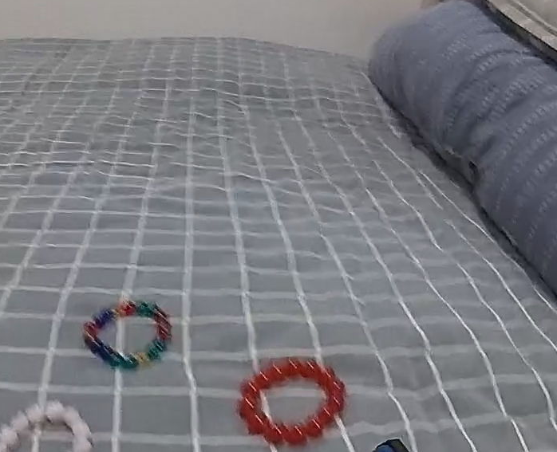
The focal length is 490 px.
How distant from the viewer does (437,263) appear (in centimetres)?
52.4

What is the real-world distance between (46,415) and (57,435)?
0.60 inches

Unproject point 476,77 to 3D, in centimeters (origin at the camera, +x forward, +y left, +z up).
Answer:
(70.4, -31.5, 23.7)

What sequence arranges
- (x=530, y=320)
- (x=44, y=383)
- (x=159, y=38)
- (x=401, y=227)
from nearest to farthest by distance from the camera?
(x=44, y=383)
(x=530, y=320)
(x=401, y=227)
(x=159, y=38)

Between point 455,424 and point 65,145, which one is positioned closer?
point 455,424

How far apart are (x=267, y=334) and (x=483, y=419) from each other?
0.595 ft

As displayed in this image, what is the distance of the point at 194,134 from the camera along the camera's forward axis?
2.487 feet

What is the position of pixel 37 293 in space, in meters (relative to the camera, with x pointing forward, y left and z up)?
(0.362, 0.194, -0.052)

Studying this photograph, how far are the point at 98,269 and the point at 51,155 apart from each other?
299 millimetres

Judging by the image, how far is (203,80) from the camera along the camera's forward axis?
0.958 m

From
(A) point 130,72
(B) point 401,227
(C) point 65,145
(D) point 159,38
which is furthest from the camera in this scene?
(D) point 159,38

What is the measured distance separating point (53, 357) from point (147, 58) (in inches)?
33.38

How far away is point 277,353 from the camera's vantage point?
35.4cm

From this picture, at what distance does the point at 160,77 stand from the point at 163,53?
13.4 cm

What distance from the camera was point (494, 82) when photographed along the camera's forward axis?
667 mm

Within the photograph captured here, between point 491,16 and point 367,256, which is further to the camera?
point 491,16

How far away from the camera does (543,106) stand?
547mm

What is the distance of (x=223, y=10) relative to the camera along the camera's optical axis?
1.125 meters

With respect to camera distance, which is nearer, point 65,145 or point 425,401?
point 425,401

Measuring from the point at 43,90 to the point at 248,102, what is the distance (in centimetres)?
39.6

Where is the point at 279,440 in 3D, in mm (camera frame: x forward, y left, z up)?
(287, -4, -132)

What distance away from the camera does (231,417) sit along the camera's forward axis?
0.297m

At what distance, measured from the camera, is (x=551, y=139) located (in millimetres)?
515
